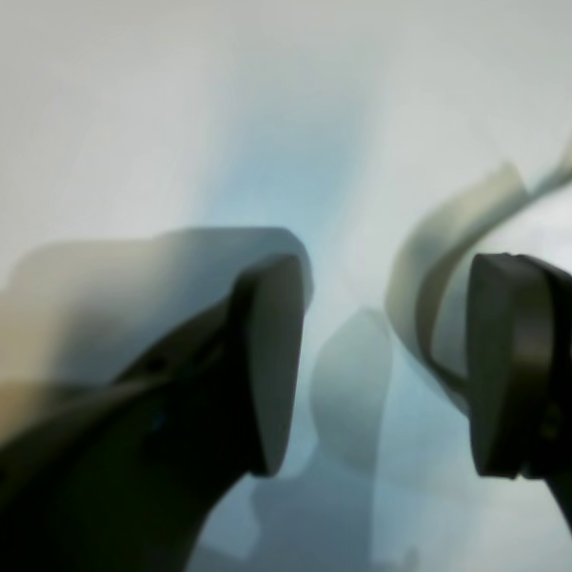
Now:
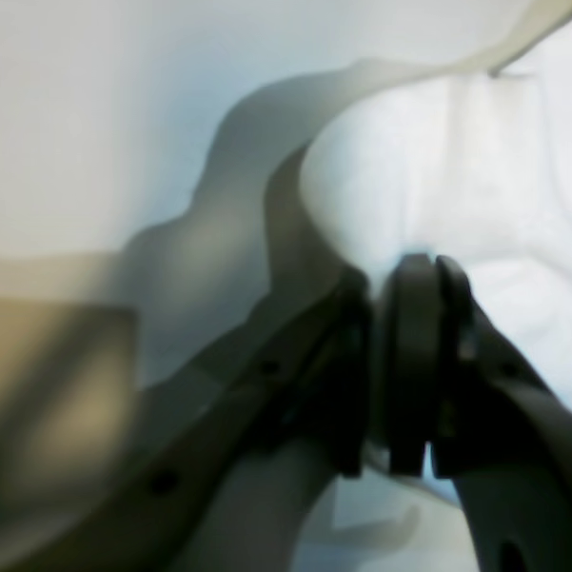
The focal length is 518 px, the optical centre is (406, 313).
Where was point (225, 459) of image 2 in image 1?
on the gripper
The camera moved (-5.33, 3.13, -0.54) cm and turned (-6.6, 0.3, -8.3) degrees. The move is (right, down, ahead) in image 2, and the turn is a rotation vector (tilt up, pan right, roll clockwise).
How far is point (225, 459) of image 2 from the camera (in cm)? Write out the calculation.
Same point in image 1: it moves with the camera, so can't triangulate
Depth ≈ 6.5 cm
